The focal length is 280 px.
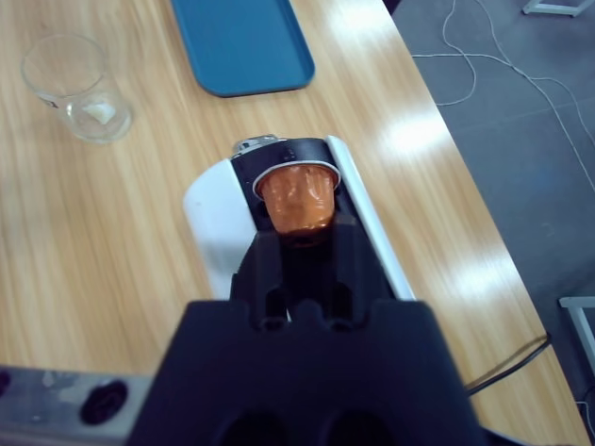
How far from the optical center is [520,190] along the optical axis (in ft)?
4.886

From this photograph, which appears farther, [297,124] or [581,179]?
[581,179]

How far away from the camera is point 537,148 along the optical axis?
161.0cm

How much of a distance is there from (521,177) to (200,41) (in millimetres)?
1769

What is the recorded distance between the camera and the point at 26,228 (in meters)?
0.291

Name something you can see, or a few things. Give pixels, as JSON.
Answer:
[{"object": "orange capsule", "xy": [296, 198]}]

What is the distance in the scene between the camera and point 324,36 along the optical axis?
1.510 feet

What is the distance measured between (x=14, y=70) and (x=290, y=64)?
346mm

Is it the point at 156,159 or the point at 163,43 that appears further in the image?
the point at 163,43

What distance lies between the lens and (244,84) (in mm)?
399

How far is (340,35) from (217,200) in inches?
18.16

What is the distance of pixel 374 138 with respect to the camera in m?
0.427

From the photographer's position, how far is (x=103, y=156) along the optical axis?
331mm

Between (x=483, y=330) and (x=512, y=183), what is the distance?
148.2 cm

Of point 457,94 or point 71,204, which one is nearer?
point 71,204

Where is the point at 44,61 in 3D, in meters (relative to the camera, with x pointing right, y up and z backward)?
(-0.274, 0.175, -0.307)

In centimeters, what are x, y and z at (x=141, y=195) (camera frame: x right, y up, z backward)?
(-17.9, 3.1, -32.8)

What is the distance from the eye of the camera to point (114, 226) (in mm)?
312
